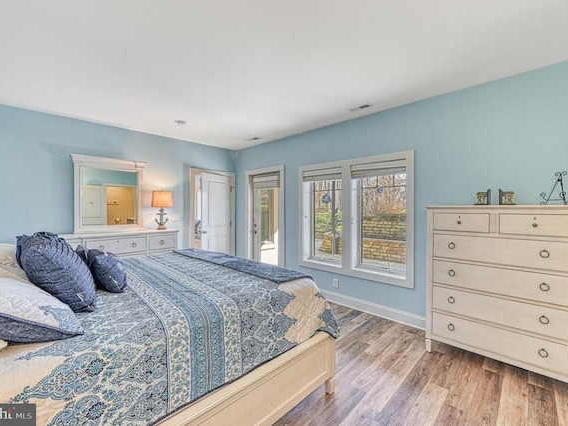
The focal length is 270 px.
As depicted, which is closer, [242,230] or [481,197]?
[481,197]

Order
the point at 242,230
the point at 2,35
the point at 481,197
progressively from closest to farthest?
the point at 2,35, the point at 481,197, the point at 242,230

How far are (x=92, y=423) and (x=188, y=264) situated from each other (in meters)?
1.48

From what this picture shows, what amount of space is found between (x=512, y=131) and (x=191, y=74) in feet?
9.37

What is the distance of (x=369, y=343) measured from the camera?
257 cm

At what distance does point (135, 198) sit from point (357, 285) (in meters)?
3.36

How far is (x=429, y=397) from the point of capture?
1.84m

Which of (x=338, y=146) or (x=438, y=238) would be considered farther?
(x=338, y=146)

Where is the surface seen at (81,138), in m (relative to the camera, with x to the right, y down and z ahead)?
(-2.63, -0.97, 3.49)

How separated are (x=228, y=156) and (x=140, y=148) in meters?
1.57

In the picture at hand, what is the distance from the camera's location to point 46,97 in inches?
109

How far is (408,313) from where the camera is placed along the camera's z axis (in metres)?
2.95

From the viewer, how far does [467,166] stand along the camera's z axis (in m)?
2.56

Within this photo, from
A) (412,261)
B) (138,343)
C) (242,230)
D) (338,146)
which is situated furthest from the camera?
(242,230)

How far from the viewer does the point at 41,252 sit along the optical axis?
128cm

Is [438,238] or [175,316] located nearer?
[175,316]

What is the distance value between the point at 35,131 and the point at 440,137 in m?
4.57

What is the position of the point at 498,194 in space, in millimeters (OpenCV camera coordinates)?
(1915, -164, 2346)

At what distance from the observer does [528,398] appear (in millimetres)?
1808

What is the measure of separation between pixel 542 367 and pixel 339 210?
2430 mm

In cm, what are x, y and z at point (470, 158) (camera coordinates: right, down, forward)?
(181, -53, 255)

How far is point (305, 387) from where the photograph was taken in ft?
5.62

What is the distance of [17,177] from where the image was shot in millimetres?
3070
